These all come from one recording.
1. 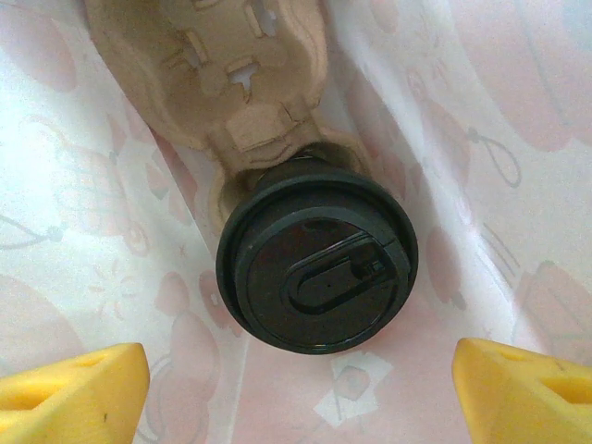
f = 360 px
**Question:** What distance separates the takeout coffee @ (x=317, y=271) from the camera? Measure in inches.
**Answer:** 5.7

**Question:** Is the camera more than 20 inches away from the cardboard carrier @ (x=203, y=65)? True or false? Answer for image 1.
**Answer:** False

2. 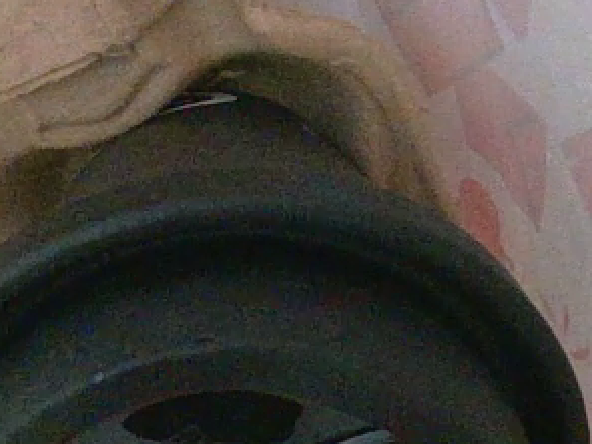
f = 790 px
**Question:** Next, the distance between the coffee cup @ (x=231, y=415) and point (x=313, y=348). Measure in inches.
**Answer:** 0.5

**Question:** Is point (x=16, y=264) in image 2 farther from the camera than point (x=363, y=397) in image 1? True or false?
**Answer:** False

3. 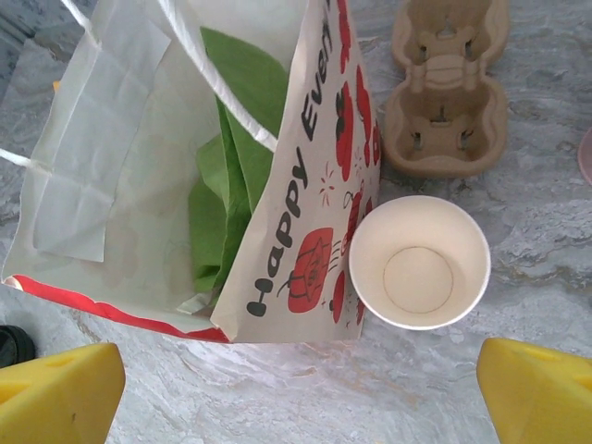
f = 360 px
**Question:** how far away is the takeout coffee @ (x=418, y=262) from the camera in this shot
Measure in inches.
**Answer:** 13.0

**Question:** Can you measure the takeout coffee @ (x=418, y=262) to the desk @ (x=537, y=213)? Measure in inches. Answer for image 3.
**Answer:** 4.8

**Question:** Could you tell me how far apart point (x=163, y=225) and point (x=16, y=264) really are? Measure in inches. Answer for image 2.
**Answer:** 0.6

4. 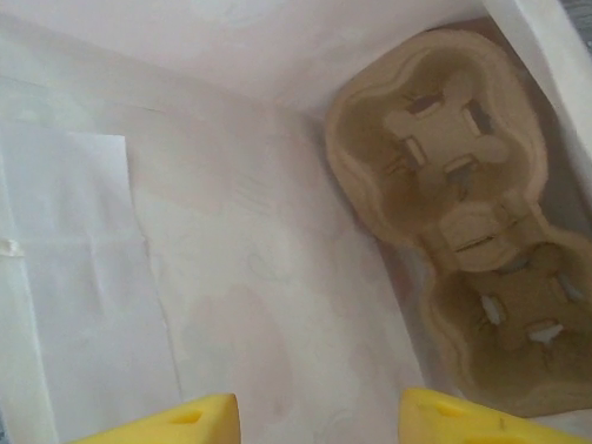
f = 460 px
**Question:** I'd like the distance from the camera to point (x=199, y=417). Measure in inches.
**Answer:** 3.1

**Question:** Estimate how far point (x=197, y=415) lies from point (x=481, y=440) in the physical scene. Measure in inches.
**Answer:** 1.9

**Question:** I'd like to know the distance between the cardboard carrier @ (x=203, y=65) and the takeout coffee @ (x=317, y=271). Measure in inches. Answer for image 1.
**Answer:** 5.9

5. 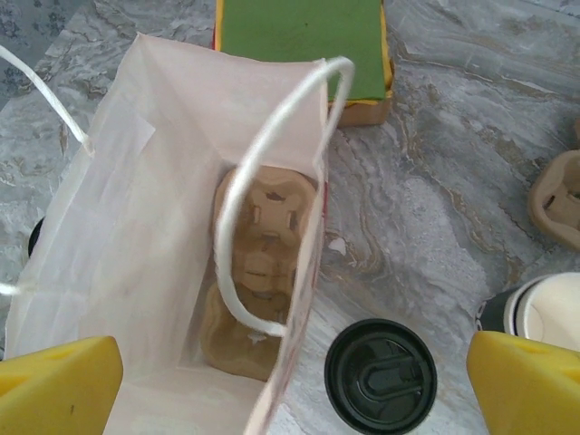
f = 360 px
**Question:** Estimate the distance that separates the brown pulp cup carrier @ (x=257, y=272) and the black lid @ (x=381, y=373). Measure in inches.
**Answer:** 5.9

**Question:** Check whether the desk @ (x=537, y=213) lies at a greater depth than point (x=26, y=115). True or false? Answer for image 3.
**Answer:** False

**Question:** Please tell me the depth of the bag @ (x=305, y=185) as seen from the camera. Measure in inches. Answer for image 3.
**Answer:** 6.2

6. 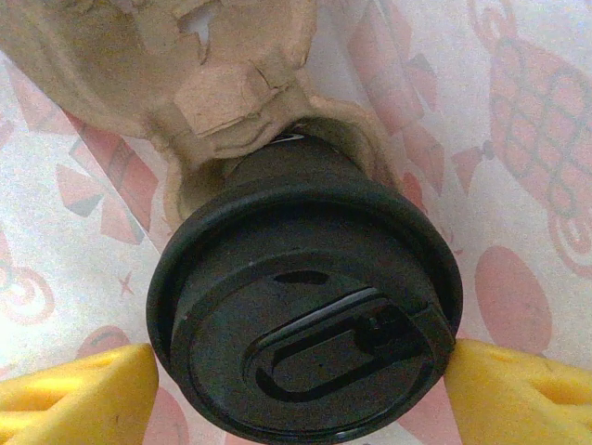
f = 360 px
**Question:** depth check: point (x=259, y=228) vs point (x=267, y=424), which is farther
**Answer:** point (x=267, y=424)

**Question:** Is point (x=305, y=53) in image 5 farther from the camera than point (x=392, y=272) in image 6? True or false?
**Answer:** True

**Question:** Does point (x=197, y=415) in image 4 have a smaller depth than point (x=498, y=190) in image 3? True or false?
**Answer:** True

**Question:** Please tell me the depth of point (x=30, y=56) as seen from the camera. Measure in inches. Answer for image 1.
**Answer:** 5.0

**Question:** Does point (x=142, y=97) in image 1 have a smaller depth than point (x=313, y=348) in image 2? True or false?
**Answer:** False

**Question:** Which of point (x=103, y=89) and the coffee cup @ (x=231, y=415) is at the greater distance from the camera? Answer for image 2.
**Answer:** point (x=103, y=89)

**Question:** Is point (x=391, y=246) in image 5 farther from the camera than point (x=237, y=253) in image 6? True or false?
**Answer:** True

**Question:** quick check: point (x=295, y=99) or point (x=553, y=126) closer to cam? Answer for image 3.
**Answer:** point (x=295, y=99)

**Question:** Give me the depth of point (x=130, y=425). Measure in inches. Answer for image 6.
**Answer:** 3.2

